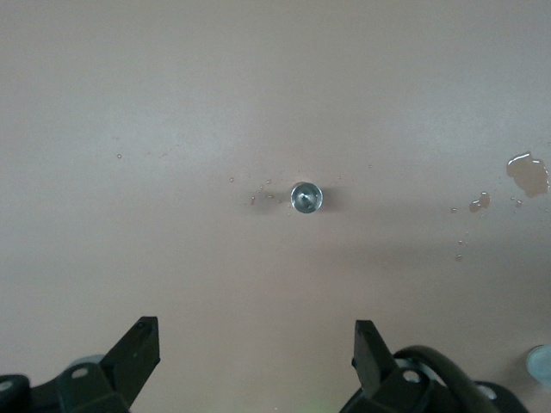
Checking: how far is the point at (188, 354) from my camera right now, in cm? 67.1cm.
How far does the point at (331, 258) lie from the point of view of this shot, in cm? 64.1cm.
Range to the point at (365, 309), in cm? 65.3cm.
What depth would a depth sensor at the camera report for the point at (406, 31), in cm? 58.6cm.
Work out how far the point at (27, 220) is from the camera's viewpoint. (in cm) 64.1cm.
Checking: how far is the point at (188, 354) from the point at (331, 258), in cm? 34.8cm.
Please tell me the depth of the point at (164, 272) as seen from the camera. (in cm) 65.0cm.
